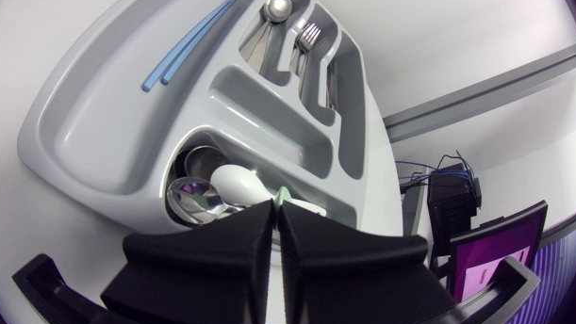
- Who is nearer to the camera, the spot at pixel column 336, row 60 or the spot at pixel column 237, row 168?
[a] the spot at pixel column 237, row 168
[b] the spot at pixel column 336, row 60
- a
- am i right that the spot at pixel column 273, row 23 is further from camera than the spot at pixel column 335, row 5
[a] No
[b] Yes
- a
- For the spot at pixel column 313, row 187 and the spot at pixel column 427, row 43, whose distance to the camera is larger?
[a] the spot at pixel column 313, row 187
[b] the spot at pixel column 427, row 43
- b
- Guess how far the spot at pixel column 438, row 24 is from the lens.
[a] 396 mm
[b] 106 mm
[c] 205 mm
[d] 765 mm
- a
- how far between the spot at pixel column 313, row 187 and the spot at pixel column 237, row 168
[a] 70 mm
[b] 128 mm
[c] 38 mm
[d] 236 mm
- a
